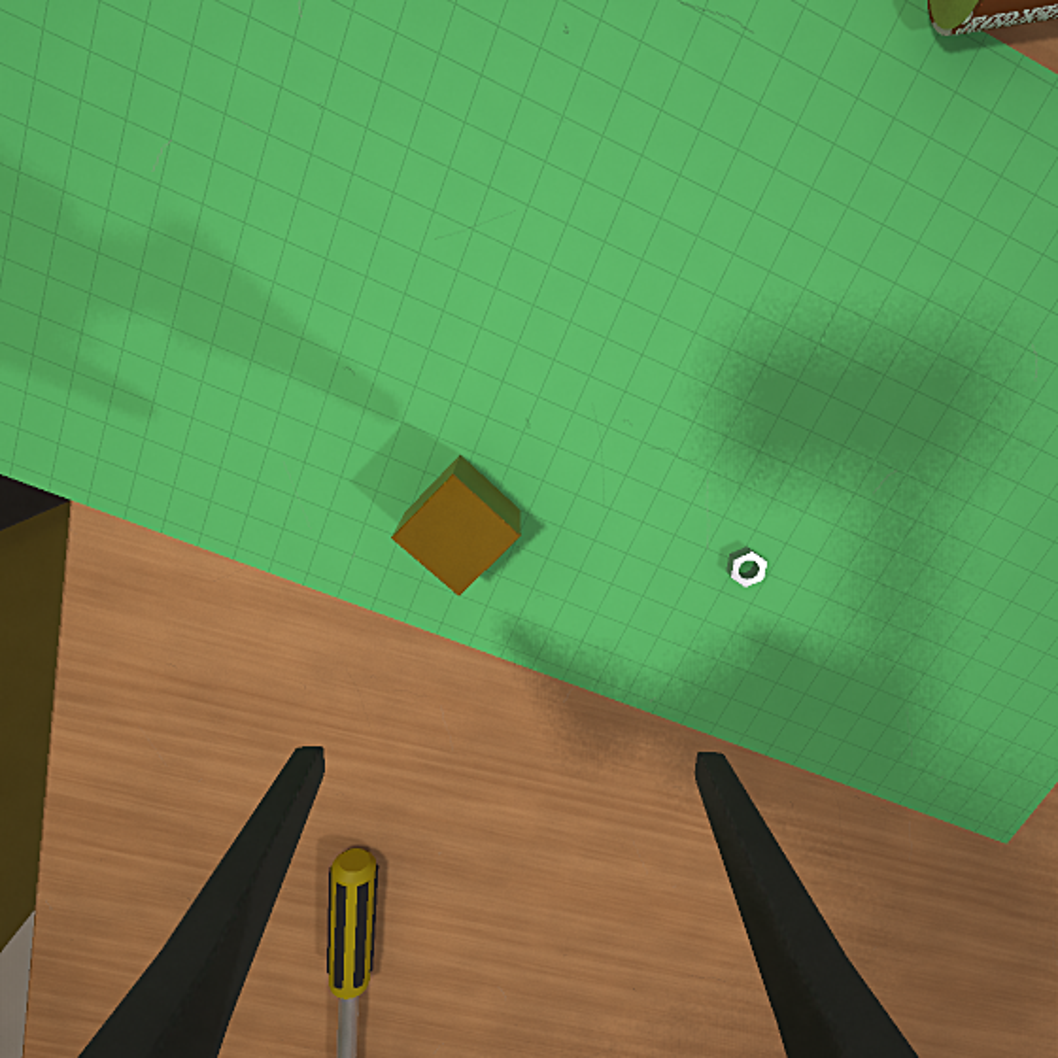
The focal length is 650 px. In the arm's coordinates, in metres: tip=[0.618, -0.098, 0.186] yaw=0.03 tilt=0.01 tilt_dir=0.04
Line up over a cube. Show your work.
Cube: pixel (460, 526)
Spot straight below the gripper: (513, 545)
Error right in the picture ≈ -0.017 m
Error up in the picture ≈ 0.019 m
Picture right, in the arm's axes = (cos(yaw), sin(yaw)) = (cos(0.03), sin(0.03)) = (1.000, 0.030)
Picture up, in the arm's axes = (-sin(yaw), cos(yaw)) = (-0.030, 1.000)
Move = error right × picture right + error up × picture up = -0.017 × (1.000, 0.030) + 0.019 × (-0.030, 1.000) = (-0.018, 0.018) m
Goal = tip + move = (0.618, -0.098) + (-0.018, 0.018) = (0.600, -0.080) m
Length of the move = √((-0.018)² + 0.018²) = 0.025 m
Lined up already (within 0.02 m)? 0.025 ≥ 0.02, so no
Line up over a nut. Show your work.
Nut: pixel (752, 573)
Spot straight below the gripper: (513, 545)
Error right in the picture ≈ 0.096 m
Error up in the picture ≈ -0.009 m
Picture right, in the arm's axes = (cos(yaw), sin(yaw)) = (cos(0.03), sin(0.03)) = (1.000, 0.030)
Picture up, in the arm's axes = (-sin(yaw), cos(yaw)) = (-0.030, 1.000)
Move = error right × picture right + error up × picture up = 0.096 × (1.000, 0.030) + (-0.009) × (-0.030, 1.000) = (0.096, -0.006) m
Goal = tip + move = (0.618, -0.098) + (0.096, -0.006) = (0.714, -0.104) m
Length of the move = √(0.096² + (-0.006)²) = 0.096 m
Lined up already (within 0.02 m)? 0.096 ≥ 0.02, so no
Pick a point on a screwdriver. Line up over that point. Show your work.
Screwdriver: pixel (350, 938)
Spot straight below the gripper: (513, 545)
Error right in the picture ≈ -0.071 m
Error up in the picture ≈ -0.184 m
Picture right, in the arm's axes = (cos(yaw), sin(yaw)) = (cos(0.03), sin(0.03)) = (1.000, 0.030)
Picture up, in the arm's axes = (-sin(yaw), cos(yaw)) = (-0.030, 1.000)
Move = error right × picture right + error up × picture up = -0.071 × (1.000, 0.030) + (-0.184) × (-0.030, 1.000) = (-0.065, -0.186) m
Goal = tip + move = (0.618, -0.098) + (-0.065, -0.186) = (0.553, -0.284) m
Length of the move = √((-0.065)² + (-0.186)²) = 0.197 m
Lined up already (within 0.02 m)? 0.197 ≥ 0.02, so no
